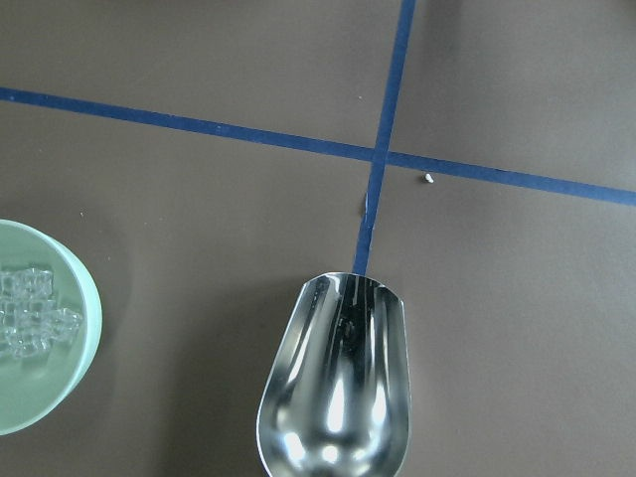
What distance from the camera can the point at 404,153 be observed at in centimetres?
34.2

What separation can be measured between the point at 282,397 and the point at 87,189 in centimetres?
21.3

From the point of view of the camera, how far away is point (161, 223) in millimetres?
345

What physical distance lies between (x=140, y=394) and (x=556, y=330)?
306 millimetres

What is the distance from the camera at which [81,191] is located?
13.74 inches

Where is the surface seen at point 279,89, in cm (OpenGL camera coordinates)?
(-3.0, 11.2, -34.8)

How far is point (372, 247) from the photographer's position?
0.339 meters

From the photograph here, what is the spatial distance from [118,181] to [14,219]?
85mm

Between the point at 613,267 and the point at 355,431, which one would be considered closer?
the point at 355,431

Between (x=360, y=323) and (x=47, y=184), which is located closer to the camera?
(x=360, y=323)

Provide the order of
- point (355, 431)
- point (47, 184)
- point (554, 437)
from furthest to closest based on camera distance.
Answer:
1. point (47, 184)
2. point (554, 437)
3. point (355, 431)

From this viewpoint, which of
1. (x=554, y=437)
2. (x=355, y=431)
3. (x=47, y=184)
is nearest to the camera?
(x=355, y=431)

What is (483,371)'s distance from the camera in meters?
0.330

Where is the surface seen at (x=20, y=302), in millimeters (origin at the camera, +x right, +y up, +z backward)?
(-219, -48, -335)

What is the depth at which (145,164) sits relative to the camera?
34.9 cm

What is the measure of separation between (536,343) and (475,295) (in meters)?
0.054

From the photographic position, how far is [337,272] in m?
0.334

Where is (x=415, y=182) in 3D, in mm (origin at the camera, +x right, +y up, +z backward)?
(72, 41, -340)

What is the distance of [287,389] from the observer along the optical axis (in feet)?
0.992

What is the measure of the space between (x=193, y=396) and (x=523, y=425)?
0.238 meters

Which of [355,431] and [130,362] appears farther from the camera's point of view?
[130,362]

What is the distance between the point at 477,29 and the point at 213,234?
0.251 metres

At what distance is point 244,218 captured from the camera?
1.126 feet
